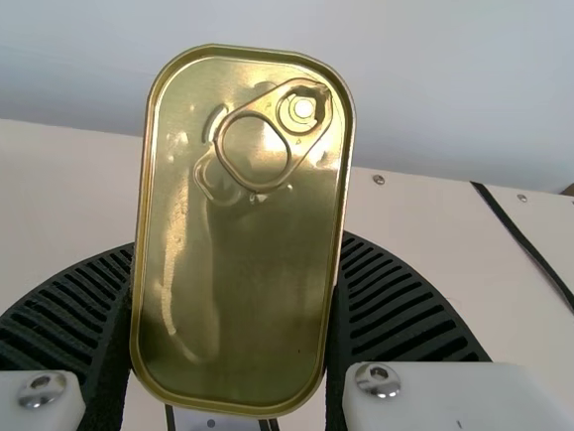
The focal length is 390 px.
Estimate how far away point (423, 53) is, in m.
0.40
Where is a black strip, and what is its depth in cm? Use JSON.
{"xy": [483, 191], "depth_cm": 51.4}
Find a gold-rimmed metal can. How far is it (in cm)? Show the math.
Pixel: (249, 128)
Edge pixels: (218, 411), (258, 50)
Apparent size = √((258 - 218)² + (411 - 50)²) = 363 px
Real size ≈ 9.1 cm
Depth = focal length · real size / apparent size = 390 · 9.1 / 363 = 9.8 cm
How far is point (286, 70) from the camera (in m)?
0.09
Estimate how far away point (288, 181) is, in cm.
9.6
